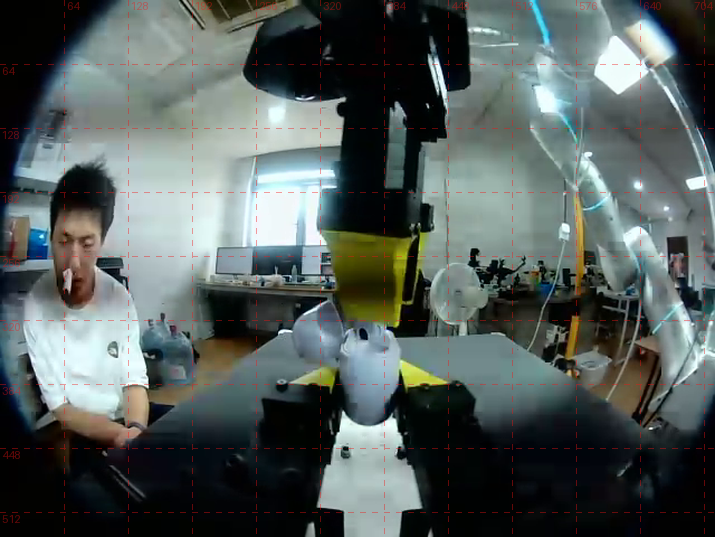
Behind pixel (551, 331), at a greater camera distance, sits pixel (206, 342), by 1.0 m.
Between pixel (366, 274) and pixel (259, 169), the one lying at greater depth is pixel (259, 169).
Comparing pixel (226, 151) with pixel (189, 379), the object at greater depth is pixel (226, 151).
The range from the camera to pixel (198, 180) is 2.2 m.
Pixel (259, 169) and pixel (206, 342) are 2.5 m apart.
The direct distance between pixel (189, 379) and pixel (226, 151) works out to 2.9 m.
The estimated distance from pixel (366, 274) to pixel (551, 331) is 1.8 m.
